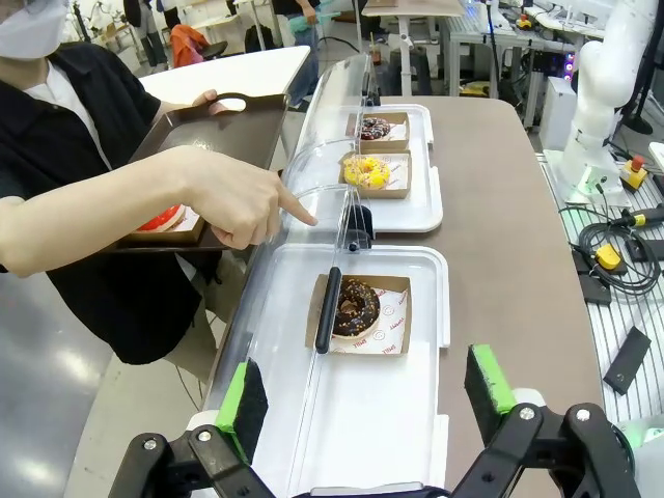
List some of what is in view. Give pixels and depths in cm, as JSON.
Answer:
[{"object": "chocolate donut", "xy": [355, 305], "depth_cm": 55.1}]

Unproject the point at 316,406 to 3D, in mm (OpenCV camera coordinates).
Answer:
(-19, 207, 483)

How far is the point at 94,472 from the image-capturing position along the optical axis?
1.210 meters

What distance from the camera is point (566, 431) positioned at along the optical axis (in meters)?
0.081

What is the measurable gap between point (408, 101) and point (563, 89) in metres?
1.359

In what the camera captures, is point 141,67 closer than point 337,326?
No

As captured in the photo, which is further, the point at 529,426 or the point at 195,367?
the point at 195,367

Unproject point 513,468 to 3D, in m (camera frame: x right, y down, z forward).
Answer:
(0.042, 0.050, 0.070)

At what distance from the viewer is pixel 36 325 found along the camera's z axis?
1787 mm

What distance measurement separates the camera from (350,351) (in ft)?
1.706

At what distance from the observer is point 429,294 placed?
56.5 centimetres

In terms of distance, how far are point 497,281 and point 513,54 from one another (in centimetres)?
251.9

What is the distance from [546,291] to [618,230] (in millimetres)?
452

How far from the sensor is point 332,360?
0.525 metres

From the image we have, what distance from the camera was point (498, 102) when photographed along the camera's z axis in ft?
3.102

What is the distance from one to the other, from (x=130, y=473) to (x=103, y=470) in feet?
5.642

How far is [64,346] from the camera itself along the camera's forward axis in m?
1.673

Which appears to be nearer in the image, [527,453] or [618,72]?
[527,453]
